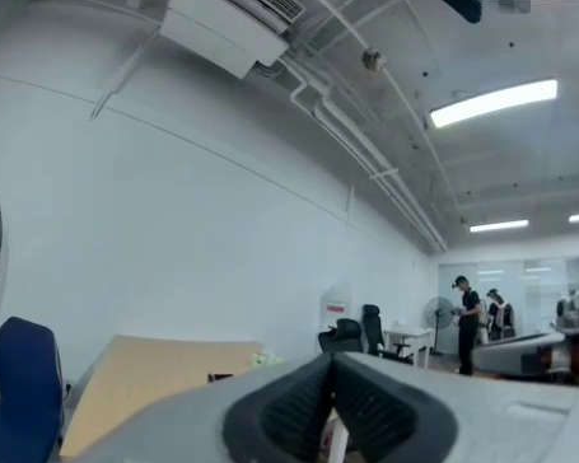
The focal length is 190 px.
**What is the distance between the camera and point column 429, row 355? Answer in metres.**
approx. 3.001 m

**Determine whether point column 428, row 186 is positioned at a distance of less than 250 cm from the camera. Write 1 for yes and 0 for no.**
0

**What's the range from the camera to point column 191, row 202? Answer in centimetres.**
approx. 129.5 cm

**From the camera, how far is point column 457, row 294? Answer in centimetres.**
approx. 338.6 cm

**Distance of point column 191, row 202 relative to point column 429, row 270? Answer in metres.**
approx. 5.249 m

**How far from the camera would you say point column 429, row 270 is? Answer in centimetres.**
approx. 409.7 cm

